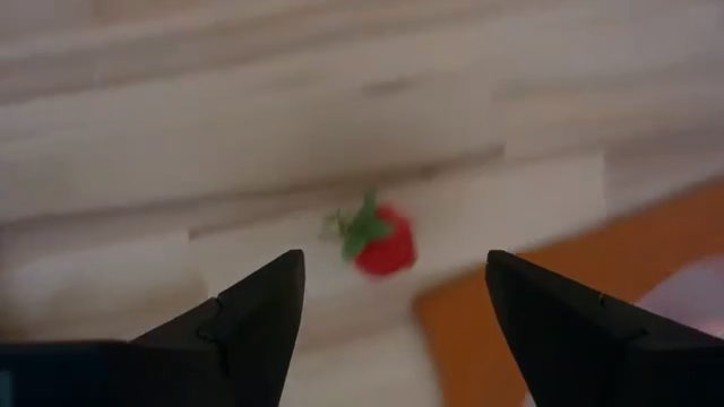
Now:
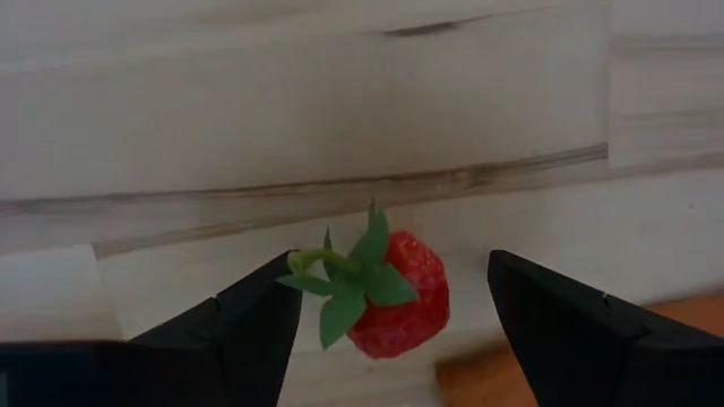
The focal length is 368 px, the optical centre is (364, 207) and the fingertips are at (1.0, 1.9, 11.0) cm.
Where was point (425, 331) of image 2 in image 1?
[403, 261]
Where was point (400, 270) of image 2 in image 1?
[385, 222]
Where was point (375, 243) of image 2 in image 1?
[370, 211]
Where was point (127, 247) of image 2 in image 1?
[208, 230]
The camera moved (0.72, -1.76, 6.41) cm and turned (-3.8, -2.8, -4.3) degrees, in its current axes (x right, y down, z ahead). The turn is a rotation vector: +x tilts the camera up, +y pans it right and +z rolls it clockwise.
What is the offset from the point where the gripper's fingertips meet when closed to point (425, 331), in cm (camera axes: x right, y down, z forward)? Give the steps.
Same point in image 1: (403, 261)
Lens distortion: small
With the camera's turn undone = (403, 261) rotated by (3.8, 2.8, 4.3) degrees = (418, 240)
Disparity in y = 240 − 331 = -91 px
Pixels from centre = 240 − 207 = 33 px
Depth = (focal length × move down − pixels from centre × move ahead) / disparity = (368 × (-1.76) − 33 × 6.41) / (-91) = (-647.68 − 211.53) / (-91) = -859.21 / (-91) = 9.4 cm
Right of the camera = (x − centre x) × depth / focal length = (425 − 364) × 9.4 / 368 = 1.6 cm
Down from the camera = (y − centre y) × depth / focal length = (331 − 207) × 9.4 / 368 = 3.2 cm
Offset = (right, down, depth) − fingertips = (1.6, 3.2, 9.4) − (1.0, 1.9, 11.0) = (0.6, 1.3, -1.6) cm
Between the fingers? yes
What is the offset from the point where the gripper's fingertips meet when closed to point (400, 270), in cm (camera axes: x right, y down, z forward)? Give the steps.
Same point in image 1: (385, 222)
Lens distortion: small
With the camera's turn undone = (385, 222) rotated by (3.8, 2.8, 4.3) degrees = (403, 200)
Disparity in y = 200 − 270 = -70 px
Pixels from centre = 200 − 207 = -7 px
Depth = (focal length × move down − pixels from centre × move ahead) / disparity = (368 × (-1.76) − (-7) × 6.41) / (-70) = (-647.68 − (-44.87)) / (-70) = -602.81 / (-70) = 8.6 cm
Right of the camera = (x − centre x) × depth / focal length = (400 − 364) × 8.6 / 368 = 0.8 cm
Down from the camera = (y − centre y) × depth / focal length = (270 − 207) × 8.6 / 368 = 1.5 cm
Offset = (right, down, depth) − fingertips = (0.8, 1.5, 8.6) − (1.0, 1.9, 11.0) = (-0.2, -0.4, -2.4) cm
Between the fingers? maybe
